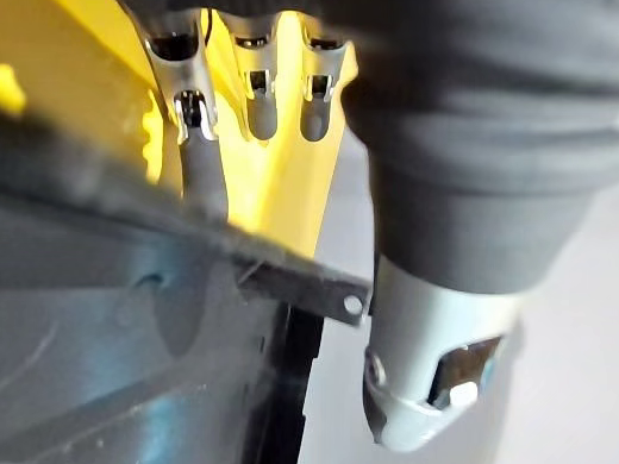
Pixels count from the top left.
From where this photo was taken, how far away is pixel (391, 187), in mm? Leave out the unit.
65
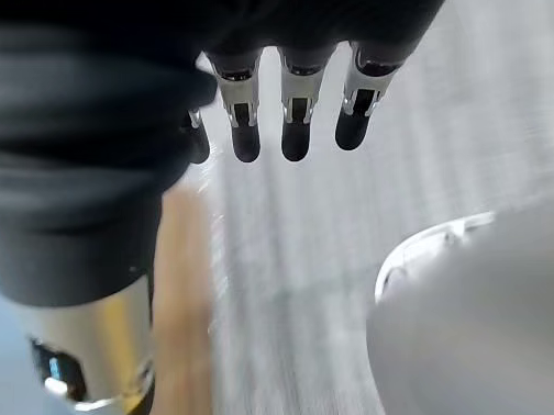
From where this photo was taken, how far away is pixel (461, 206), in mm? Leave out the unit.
521
